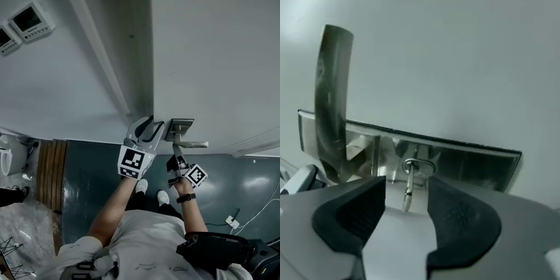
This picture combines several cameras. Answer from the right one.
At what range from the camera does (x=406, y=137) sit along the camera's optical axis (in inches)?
5.44

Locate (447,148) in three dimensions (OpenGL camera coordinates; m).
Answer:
(0.032, -0.010, -0.140)

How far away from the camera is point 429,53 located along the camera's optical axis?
109 mm

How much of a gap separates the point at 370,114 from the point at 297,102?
0.455ft

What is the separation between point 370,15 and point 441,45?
0.306ft

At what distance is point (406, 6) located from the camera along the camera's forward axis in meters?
0.087

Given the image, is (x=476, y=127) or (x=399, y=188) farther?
(x=399, y=188)

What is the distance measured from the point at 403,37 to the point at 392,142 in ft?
0.398

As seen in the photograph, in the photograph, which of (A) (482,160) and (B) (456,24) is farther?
(A) (482,160)

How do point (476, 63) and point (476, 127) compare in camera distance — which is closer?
point (476, 63)

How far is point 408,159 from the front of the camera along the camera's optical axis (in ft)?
0.464

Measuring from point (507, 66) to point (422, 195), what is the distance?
0.654 feet

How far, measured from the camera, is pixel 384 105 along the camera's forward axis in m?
0.131

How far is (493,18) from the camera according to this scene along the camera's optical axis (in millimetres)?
88

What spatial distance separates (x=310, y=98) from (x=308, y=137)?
6.0cm

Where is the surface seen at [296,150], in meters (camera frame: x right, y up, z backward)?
(-0.229, -0.030, -0.166)

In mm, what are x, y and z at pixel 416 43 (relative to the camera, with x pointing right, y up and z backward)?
(-2, 102, -105)

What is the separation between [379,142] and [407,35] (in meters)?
0.127

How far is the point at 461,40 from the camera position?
102mm

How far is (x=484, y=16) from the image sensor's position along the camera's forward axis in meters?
0.089

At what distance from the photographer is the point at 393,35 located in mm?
101
